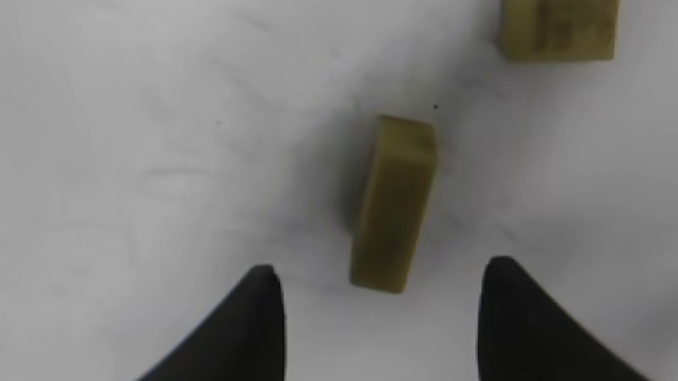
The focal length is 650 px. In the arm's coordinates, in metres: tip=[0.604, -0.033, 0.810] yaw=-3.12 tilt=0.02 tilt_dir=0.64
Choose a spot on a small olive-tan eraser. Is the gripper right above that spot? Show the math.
Small olive-tan eraser: at (392, 203)
Spot straight below the gripper: (385, 257)
Offset right in the picture: about 0.001 m
Offset up in the picture: about 0.013 m
Picture right, in the arm's axes = (cos(yaw), sin(yaw)) = (cos(-3.12), sin(-3.12)) = (-1.000, -0.022)
Picture up, in the arm's axes = (-sin(yaw), cos(yaw)) = (0.022, -1.000)
Move = offset right * picture right + offset up * picture up = 0.001 * (-1.000, -0.022) + 0.013 * (0.022, -1.000) = (-0.001, -0.013) m
Goal = tip + move = (0.604, -0.033) + (-0.001, -0.013) = (0.603, -0.046) m
Length of the move = sqrt((-0.001)^2 + (-0.013)^2) = 0.013 m
Lined up (within 0.02 m)? 0.013 < 0.02, so yes
